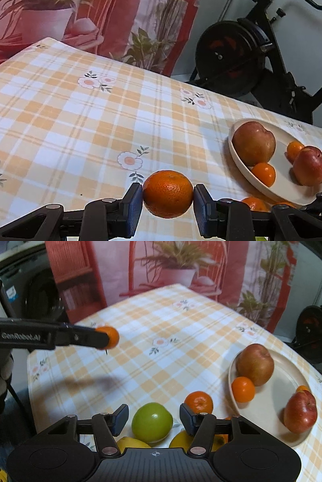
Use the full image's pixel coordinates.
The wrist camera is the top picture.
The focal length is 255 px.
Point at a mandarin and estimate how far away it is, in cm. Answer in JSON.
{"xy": [167, 193], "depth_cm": 14.6}
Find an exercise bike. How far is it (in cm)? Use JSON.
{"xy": [274, 62], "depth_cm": 127.7}
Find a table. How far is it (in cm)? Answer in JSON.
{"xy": [52, 120], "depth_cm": 30.9}
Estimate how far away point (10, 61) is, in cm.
38.7
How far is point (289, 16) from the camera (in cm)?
138.1
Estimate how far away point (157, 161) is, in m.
0.319
